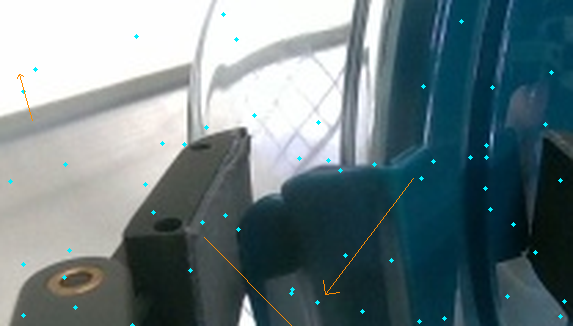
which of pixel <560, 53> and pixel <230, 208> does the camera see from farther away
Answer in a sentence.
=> Of pixel <560, 53> and pixel <230, 208>, the one with the larger depth is pixel <560, 53>.
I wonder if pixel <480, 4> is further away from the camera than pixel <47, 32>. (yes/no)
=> No
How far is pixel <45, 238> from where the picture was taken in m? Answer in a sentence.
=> Looking through the camera, pixel <45, 238> is about 0.345m away.
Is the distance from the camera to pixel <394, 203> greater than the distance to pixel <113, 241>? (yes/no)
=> No
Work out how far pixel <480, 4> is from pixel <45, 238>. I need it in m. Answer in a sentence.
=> A string stretched from pixel <480, 4> to pixel <45, 238> would measure 0.307m.
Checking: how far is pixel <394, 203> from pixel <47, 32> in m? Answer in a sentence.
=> The distance from pixel <394, 203> to pixel <47, 32> is 0.398m.
